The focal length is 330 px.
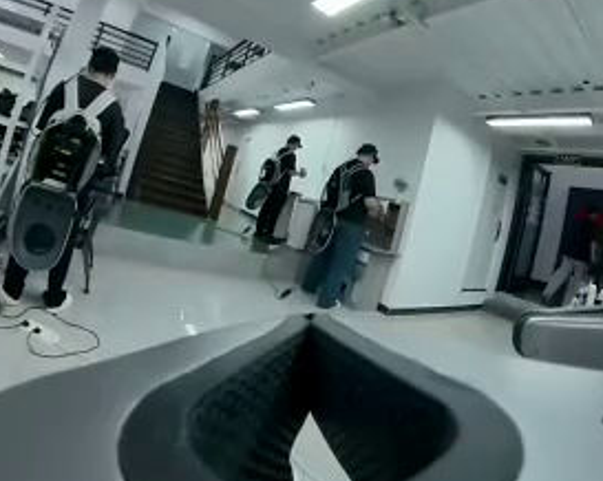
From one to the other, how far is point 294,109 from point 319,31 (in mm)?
2117

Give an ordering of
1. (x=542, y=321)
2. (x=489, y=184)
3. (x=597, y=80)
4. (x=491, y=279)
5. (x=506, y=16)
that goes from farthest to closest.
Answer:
(x=491, y=279) > (x=489, y=184) > (x=597, y=80) > (x=506, y=16) > (x=542, y=321)

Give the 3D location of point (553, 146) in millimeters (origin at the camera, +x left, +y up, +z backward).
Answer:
(-3539, 1139, -3862)

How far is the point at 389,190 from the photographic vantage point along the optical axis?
3918 mm

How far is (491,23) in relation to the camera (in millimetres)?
2143

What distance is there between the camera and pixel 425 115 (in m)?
3.59

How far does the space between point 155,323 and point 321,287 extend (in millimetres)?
1738

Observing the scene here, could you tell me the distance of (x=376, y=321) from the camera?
11.559ft

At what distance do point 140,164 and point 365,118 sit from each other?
3354mm

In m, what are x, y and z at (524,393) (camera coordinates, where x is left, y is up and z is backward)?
(-1.739, -1.309, -2.381)

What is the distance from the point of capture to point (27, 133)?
7.603 ft

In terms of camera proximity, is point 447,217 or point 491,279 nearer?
point 447,217

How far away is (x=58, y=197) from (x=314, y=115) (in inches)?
166.33

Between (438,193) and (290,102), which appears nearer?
(438,193)

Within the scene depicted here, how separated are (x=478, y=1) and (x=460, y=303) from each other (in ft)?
13.13

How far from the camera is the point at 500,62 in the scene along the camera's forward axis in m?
2.73

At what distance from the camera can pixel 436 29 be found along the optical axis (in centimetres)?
249.9

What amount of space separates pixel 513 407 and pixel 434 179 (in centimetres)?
248.9

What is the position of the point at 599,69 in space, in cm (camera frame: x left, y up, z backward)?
(-284.7, 143.3, -220.7)

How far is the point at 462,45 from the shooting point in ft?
8.59

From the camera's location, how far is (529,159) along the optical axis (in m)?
4.75

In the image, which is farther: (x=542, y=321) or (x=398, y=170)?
(x=398, y=170)

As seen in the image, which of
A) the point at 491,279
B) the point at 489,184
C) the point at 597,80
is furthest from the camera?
the point at 491,279
